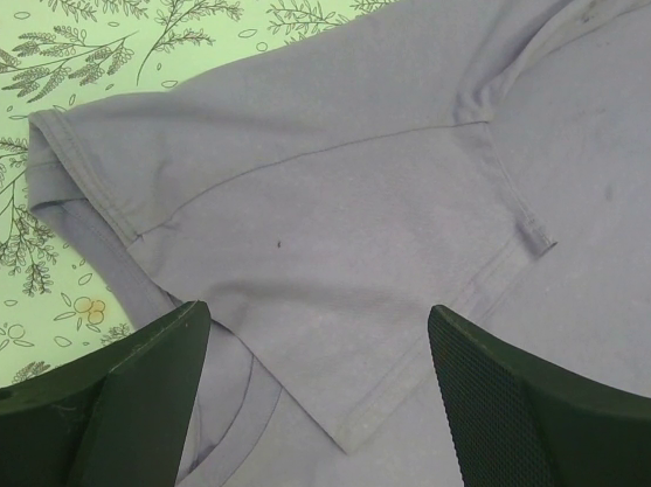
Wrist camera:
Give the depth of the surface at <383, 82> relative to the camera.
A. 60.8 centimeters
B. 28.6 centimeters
B.

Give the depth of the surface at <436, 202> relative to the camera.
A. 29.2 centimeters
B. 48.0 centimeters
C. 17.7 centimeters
A.

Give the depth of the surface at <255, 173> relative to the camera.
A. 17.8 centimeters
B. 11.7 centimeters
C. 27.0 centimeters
C.

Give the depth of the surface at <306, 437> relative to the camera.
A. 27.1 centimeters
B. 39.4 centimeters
A.

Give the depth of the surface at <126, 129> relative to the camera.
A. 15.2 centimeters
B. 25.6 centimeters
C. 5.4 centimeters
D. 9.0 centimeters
B.

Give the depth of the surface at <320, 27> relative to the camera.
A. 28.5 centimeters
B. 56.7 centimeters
A.

